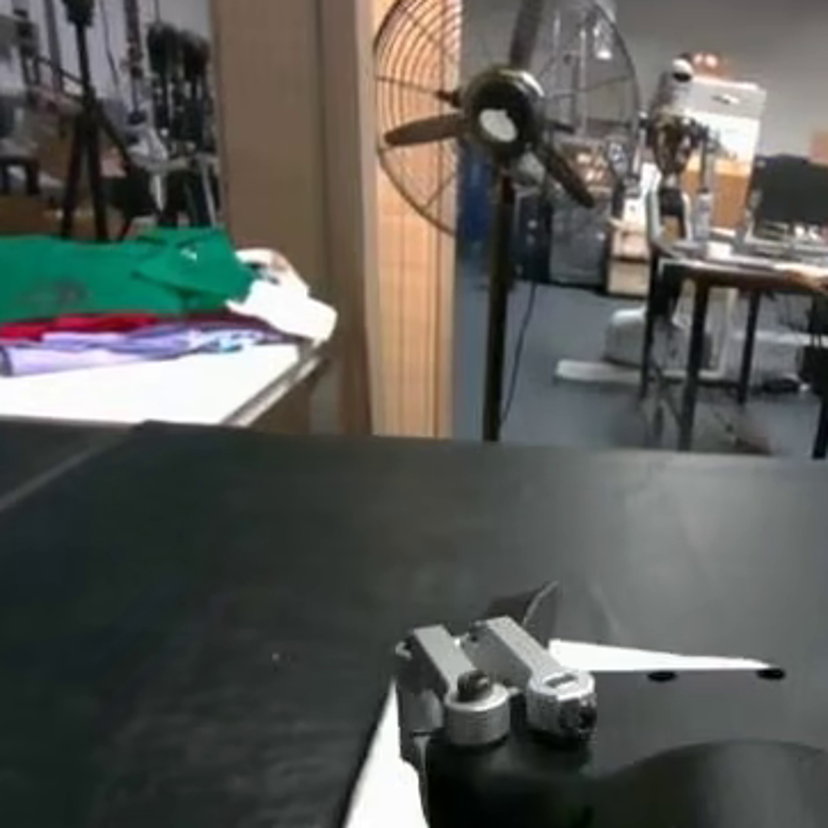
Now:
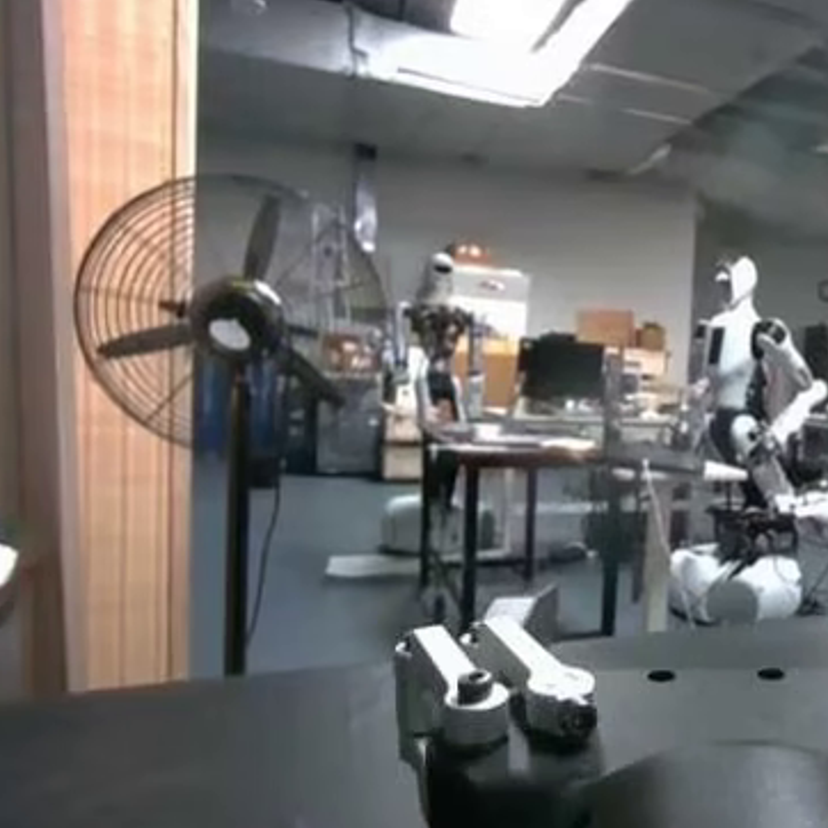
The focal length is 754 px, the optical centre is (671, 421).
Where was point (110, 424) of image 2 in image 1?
[392, 211]
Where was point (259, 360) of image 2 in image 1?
[523, 154]
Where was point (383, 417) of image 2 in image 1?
[610, 232]
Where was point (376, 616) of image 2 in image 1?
[600, 417]
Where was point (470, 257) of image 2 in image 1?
[705, 67]
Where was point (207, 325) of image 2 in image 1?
[478, 115]
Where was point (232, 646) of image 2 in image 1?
[489, 421]
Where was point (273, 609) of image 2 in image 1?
[512, 400]
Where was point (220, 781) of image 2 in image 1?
[523, 533]
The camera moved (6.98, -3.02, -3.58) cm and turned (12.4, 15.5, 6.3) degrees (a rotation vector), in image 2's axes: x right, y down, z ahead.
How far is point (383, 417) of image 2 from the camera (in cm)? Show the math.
Same point in image 1: (610, 232)
Lens distortion: small
With the camera's turn undone = (610, 232) rotated by (-12.4, -15.5, -6.3) degrees = (387, 413)
Parallax in x = 387 − 383 = 4 px, too small to triangulate
Depth by eye ≈ 590.8 cm
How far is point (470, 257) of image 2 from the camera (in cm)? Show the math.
Same point in image 1: (705, 67)
Lens distortion: small
With the camera's turn undone = (705, 67) rotated by (-12.4, -15.5, -6.3) degrees = (474, 253)
Parallax in x = 474 − 470 = 4 px, too small to triangulate
Depth by eye ≈ 702.4 cm
